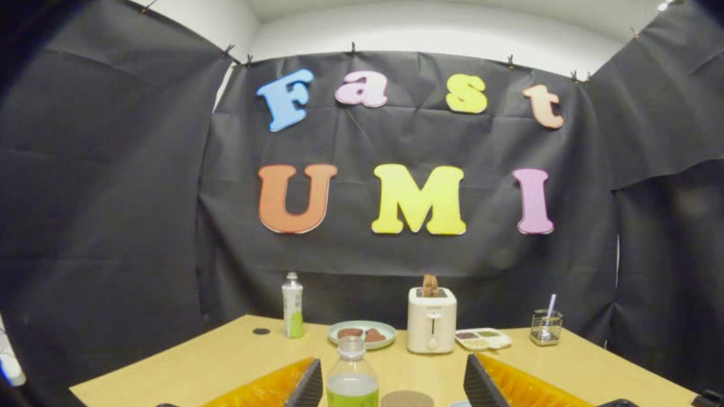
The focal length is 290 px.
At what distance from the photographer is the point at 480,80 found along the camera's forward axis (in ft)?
3.830

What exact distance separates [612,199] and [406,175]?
0.930 m

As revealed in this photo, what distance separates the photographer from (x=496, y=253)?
3.144 ft

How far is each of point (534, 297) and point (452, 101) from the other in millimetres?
1002

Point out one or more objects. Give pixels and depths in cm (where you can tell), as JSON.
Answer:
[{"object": "pale wooden table", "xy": [191, 373], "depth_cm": 40.1}, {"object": "clear green-labelled plastic bottle", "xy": [353, 400]}, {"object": "round brown coaster", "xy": [407, 403], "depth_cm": 37.9}]

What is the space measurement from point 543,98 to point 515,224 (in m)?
0.764

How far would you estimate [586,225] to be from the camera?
3.020ft

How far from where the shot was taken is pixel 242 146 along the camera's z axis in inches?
45.72

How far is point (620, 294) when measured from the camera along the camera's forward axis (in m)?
0.760

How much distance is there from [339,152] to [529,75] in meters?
1.077

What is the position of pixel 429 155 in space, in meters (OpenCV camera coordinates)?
(0.259, -0.222, 1.094)

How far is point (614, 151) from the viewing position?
88.5cm

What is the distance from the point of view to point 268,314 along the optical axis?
3.287ft

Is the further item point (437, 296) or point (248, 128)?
point (248, 128)

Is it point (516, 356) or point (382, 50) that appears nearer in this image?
point (516, 356)

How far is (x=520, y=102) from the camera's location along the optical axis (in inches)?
43.77

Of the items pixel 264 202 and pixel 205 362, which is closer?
pixel 205 362

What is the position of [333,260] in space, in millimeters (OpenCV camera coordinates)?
(-106, 234, 1021)
